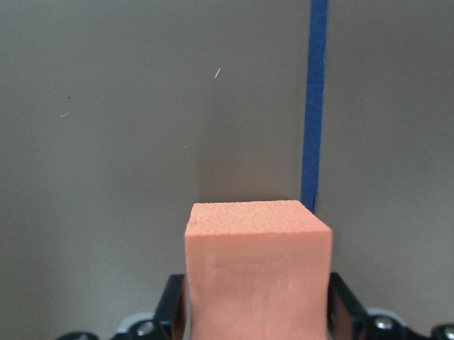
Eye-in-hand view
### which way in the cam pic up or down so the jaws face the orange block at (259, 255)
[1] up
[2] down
1

